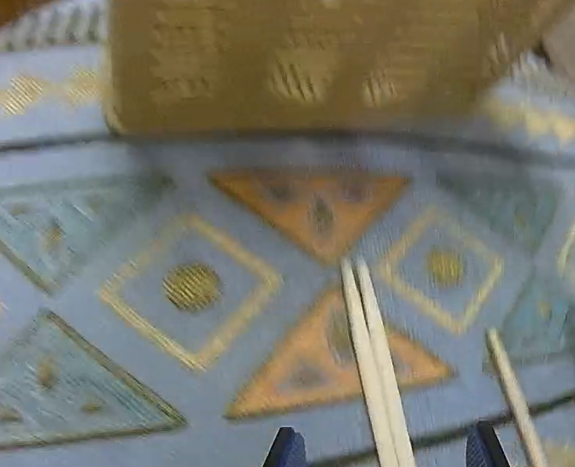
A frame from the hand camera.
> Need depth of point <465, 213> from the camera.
Approximately 206 mm
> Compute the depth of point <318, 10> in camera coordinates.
Approximately 149 mm
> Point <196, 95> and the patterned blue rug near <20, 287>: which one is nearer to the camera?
The patterned blue rug near <20, 287>
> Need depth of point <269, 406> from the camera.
Approximately 147 mm
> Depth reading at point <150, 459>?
Approximately 130 mm
